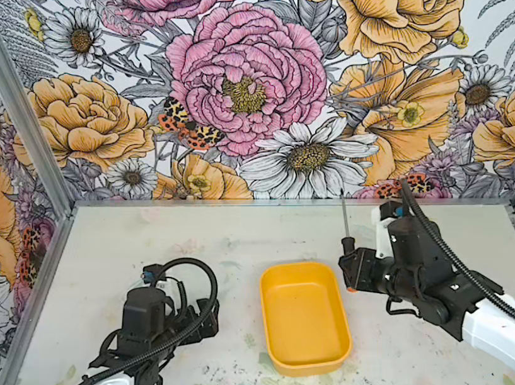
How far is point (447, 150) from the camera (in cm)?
116.2
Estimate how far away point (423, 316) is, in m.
0.626
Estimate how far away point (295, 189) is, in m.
1.251
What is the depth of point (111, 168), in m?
1.199
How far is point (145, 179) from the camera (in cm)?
122.7
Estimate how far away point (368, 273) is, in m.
0.745
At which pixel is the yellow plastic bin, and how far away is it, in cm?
(305, 321), 99.7 cm
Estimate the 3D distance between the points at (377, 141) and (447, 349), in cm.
50.2
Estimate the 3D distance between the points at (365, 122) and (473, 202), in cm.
40.8
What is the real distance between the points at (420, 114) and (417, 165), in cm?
15.2
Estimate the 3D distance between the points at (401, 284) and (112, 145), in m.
0.788
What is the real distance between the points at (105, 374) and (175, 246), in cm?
57.7
